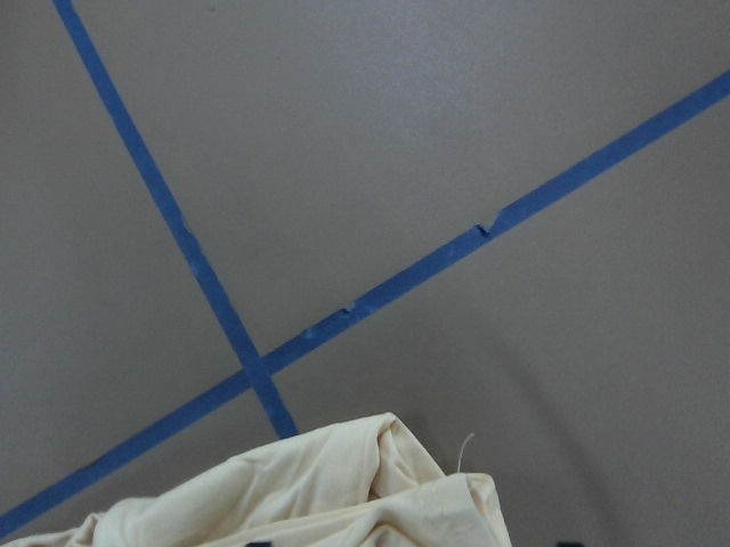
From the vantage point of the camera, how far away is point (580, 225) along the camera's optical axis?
24.1 cm

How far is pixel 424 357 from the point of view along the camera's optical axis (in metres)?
0.243

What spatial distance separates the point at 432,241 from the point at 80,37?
23.8 centimetres

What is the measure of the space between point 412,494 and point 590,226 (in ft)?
0.463

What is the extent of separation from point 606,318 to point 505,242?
5.5 centimetres

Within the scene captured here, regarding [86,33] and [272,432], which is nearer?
[272,432]

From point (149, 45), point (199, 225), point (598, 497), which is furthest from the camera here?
point (149, 45)

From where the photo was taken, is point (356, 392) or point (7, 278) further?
point (7, 278)

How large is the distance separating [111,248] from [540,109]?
229 millimetres

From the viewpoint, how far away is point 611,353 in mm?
231

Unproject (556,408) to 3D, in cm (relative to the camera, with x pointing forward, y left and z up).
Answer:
(23.0, -8.3, -6.0)

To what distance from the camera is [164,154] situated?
0.927 feet

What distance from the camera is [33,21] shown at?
1.024ft

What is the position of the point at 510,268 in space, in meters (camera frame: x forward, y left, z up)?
(0.243, -0.066, 0.002)

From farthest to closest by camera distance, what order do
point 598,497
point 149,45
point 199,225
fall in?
point 149,45, point 199,225, point 598,497

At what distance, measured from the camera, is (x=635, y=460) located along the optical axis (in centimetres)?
22.2

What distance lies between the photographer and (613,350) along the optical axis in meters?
0.231

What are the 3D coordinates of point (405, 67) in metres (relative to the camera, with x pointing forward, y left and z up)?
(0.268, -0.020, 0.104)

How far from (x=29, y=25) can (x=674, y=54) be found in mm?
355

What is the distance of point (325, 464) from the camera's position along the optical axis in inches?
8.61

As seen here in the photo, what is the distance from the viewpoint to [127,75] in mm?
295

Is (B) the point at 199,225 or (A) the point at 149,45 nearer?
(B) the point at 199,225

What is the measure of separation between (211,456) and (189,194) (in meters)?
0.132
